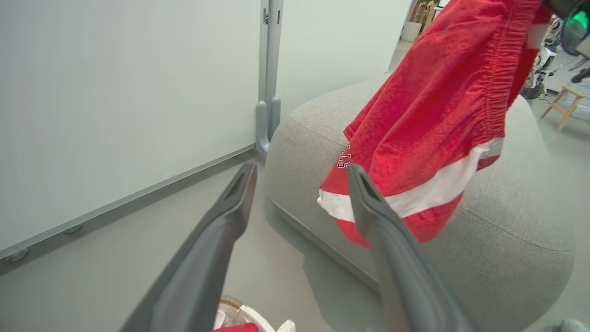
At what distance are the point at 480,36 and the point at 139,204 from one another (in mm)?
789

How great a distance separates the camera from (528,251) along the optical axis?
282mm

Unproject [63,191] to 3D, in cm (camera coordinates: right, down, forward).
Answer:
(-49.0, 7.2, 44.3)

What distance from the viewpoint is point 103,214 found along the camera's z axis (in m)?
0.583

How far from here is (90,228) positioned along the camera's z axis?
54.7 cm

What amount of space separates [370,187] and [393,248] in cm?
2.7

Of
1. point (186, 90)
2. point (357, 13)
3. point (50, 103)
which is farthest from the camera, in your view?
point (357, 13)

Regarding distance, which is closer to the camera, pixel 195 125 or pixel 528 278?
pixel 528 278

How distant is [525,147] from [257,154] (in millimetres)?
772

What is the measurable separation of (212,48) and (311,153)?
0.369 m

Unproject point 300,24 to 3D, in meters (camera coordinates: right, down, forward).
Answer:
(0.014, -0.433, 0.723)

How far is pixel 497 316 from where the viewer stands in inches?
12.11

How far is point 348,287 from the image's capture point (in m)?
0.524

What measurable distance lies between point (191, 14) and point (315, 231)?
0.546m

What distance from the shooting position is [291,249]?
22.97 inches

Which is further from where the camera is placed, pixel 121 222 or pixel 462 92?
pixel 121 222

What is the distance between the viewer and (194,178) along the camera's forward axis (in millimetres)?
741

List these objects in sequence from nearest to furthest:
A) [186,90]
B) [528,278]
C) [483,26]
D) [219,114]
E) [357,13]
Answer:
1. [483,26]
2. [528,278]
3. [186,90]
4. [219,114]
5. [357,13]

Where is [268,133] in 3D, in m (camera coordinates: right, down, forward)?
(-0.108, -0.093, 0.852)

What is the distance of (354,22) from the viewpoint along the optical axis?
3.047 feet

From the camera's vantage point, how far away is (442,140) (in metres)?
0.201

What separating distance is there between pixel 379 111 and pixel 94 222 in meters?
0.730

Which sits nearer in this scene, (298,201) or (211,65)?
(298,201)
